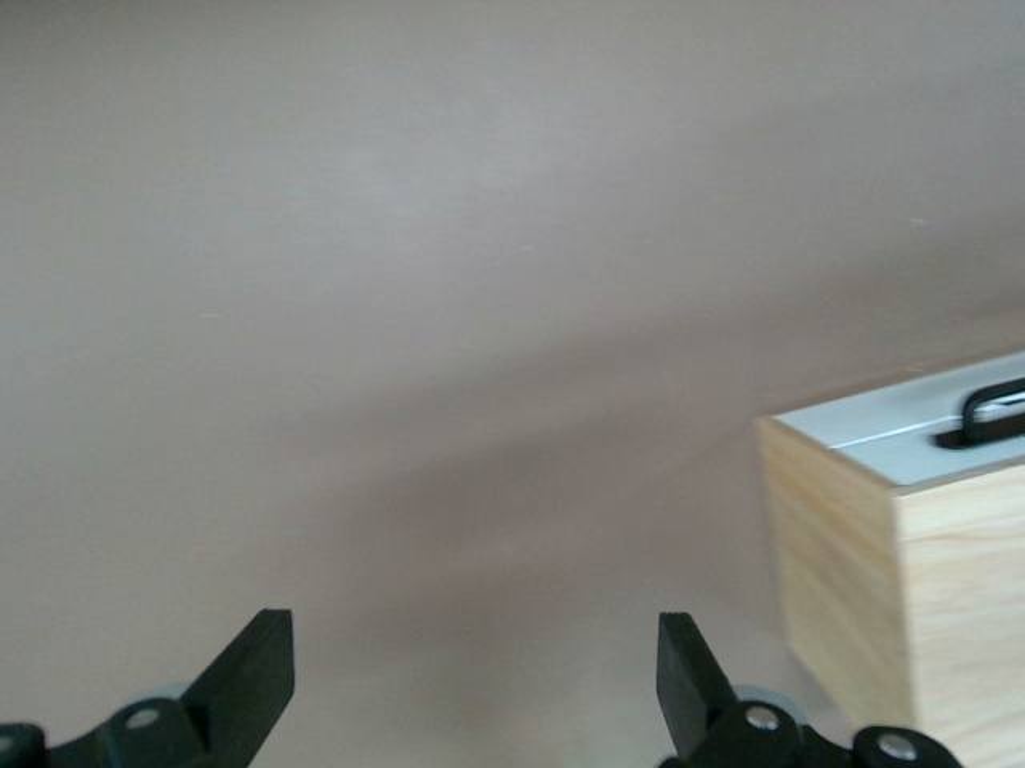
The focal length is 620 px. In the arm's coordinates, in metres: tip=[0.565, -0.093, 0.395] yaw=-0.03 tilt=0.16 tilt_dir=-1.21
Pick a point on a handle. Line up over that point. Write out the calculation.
Handle: pixel (977, 432)
Going straight down, the gripper lands at: (477, 353)
Gap right in the image ≈ 0.355 m
Gap up in the image ≈ -0.039 m
Image right, in the arm's axes = (cos(yaw), sin(yaw)) = (cos(-0.03), sin(-0.03)) = (1.000, -0.030)
Image up, in the arm's axes = (-sin(yaw), cos(yaw)) = (0.030, 1.000)
Move = gap right * image right + gap up * image up = 0.355 * (1.000, -0.030) + (-0.039) * (0.030, 1.000) = (0.354, -0.050) m
Target = tip + move = (0.565, -0.093) + (0.354, -0.050) = (0.919, -0.143) m
Distance to move = sqrt(0.354^2 + (-0.050)^2) = 0.358 m
Lined up to begin with (within 0.02 m)? 0.358 >= 0.02, so no
